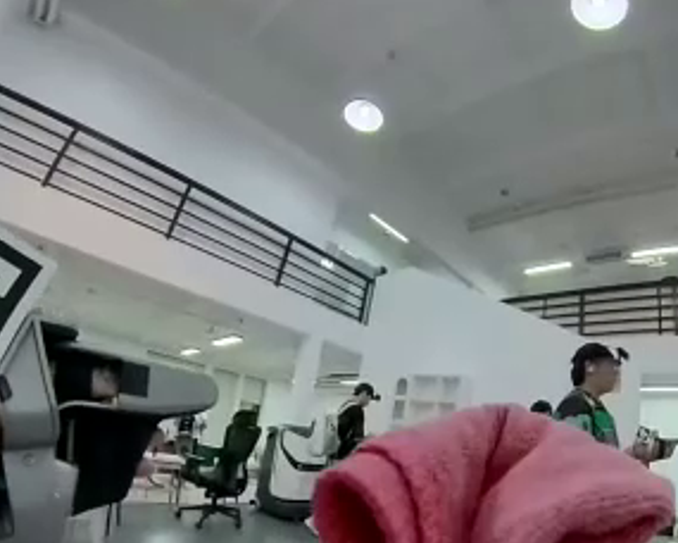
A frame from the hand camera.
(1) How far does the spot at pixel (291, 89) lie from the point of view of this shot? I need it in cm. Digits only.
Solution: 530.0
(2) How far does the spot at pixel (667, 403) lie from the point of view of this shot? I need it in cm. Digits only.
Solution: 319.2
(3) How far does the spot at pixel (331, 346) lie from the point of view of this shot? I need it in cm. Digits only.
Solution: 494.1
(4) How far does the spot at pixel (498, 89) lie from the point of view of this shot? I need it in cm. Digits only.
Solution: 445.6
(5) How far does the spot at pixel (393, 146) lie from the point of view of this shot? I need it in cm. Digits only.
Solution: 598.4
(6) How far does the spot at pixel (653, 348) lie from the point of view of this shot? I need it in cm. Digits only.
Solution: 333.8
